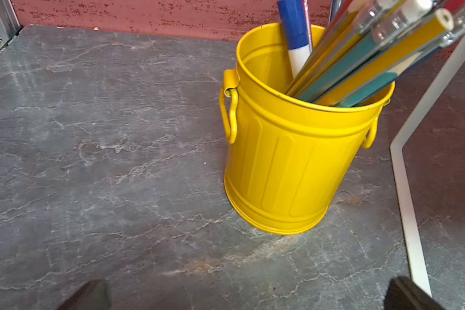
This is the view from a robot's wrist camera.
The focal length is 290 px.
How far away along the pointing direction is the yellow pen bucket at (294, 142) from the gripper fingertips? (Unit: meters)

0.078 meters

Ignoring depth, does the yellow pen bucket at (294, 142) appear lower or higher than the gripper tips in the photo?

higher

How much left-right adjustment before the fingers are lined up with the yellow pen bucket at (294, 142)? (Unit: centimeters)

right by 2.6 centimeters

